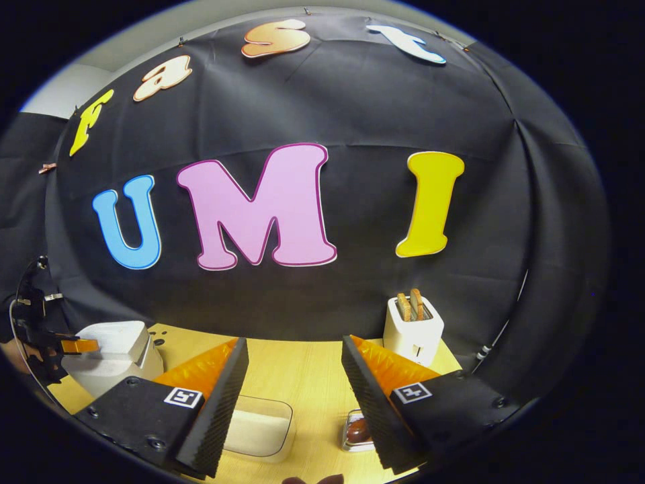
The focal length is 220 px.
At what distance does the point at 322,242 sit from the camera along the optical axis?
49.1 centimetres

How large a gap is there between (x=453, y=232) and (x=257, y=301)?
1.905 ft

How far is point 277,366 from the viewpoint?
1.682ft

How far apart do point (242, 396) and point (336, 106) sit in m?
0.822

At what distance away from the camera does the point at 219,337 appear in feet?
2.158

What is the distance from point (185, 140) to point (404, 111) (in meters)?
0.546

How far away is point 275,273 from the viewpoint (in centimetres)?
52.3

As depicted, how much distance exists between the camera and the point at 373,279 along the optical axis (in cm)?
54.7

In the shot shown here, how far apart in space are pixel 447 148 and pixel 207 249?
676 millimetres

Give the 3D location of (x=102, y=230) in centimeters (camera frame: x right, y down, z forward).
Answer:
(-74.2, -5.4, 43.9)

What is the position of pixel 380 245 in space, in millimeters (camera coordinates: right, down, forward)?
(142, 8, 509)

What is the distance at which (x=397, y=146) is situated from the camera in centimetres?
42.3

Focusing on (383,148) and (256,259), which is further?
(256,259)

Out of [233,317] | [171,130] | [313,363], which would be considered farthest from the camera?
[233,317]

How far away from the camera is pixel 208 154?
41.8cm

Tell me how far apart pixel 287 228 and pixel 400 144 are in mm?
344

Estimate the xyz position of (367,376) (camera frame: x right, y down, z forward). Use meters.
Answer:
(0.027, 0.078, 0.089)

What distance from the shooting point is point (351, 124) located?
41.3 centimetres

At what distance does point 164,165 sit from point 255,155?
259 mm

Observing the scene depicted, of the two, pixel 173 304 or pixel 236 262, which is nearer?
pixel 236 262

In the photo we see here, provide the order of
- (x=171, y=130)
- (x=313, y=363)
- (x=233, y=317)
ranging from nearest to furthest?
(x=171, y=130)
(x=313, y=363)
(x=233, y=317)

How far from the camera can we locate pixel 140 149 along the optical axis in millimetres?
388
